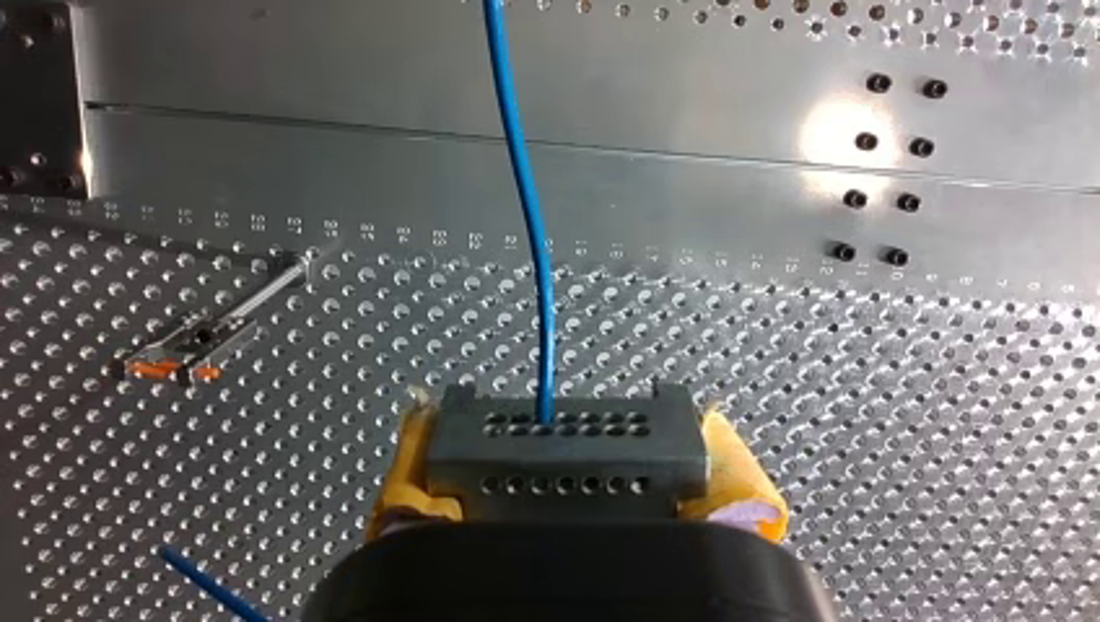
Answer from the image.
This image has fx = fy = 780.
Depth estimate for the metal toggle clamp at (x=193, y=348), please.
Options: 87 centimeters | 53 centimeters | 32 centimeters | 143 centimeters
32 centimeters
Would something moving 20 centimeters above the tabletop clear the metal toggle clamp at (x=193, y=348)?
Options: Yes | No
Yes
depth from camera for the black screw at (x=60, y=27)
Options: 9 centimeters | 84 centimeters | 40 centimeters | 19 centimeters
40 centimeters
